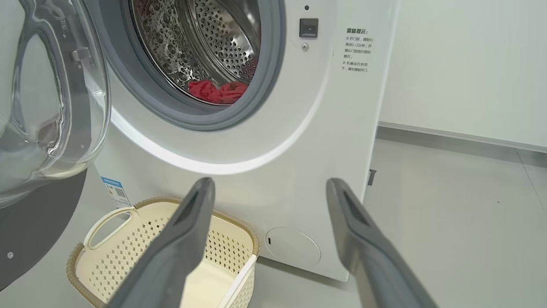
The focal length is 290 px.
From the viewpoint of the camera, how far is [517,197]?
0.742 m

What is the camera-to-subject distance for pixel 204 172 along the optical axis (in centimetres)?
47.8

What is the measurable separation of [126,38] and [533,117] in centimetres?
101.2

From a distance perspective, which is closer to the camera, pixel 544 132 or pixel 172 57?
pixel 172 57

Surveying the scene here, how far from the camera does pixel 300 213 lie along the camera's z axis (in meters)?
0.453

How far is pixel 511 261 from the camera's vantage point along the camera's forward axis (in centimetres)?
57.2

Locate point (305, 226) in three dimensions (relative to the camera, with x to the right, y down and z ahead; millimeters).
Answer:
(52, 121, 466)

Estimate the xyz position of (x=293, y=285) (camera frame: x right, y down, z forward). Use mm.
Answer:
(37, 253, 528)

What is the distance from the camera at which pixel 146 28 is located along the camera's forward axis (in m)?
0.523

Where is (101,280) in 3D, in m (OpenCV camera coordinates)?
(-0.298, 0.218, 0.450)

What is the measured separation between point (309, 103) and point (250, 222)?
0.792 feet

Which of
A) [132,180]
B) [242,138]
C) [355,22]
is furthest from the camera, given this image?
[132,180]

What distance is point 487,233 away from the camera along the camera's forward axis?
2.097 ft

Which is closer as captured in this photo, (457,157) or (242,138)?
(242,138)

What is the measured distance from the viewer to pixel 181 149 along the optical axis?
1.627 feet

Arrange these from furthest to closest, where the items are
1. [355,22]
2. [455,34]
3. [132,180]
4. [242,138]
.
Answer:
1. [455,34]
2. [132,180]
3. [242,138]
4. [355,22]

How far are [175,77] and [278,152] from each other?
26.5cm

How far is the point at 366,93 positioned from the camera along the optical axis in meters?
0.334

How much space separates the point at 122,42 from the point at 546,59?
3.180 ft

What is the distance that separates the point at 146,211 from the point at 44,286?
0.263 metres

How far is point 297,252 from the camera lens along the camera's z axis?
0.504 m

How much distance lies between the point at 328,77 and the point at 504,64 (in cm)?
70.2

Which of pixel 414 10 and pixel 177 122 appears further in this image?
pixel 414 10
